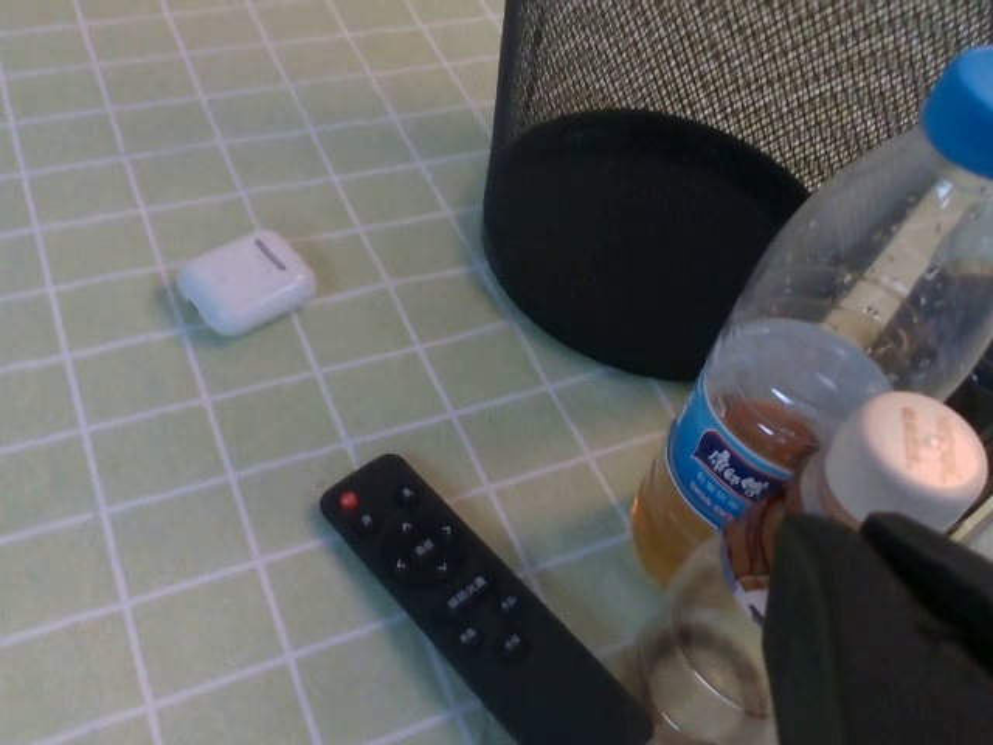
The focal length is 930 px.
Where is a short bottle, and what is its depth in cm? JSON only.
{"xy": [905, 453], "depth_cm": 21.3}
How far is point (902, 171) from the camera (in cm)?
22.3
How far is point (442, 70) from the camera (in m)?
0.557
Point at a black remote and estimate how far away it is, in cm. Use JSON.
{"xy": [532, 674], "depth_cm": 32.4}
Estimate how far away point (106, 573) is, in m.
0.345
